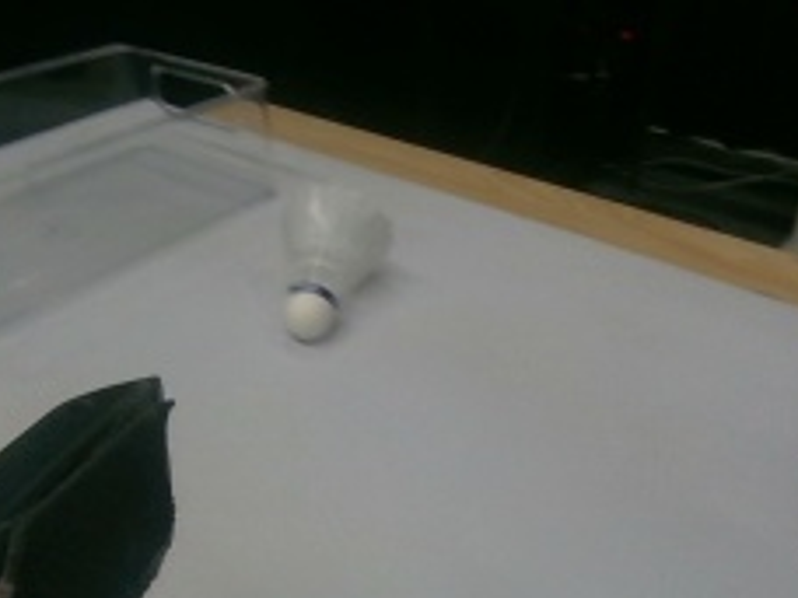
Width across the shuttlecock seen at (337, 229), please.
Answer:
51 mm.
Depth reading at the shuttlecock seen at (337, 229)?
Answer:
396 mm.
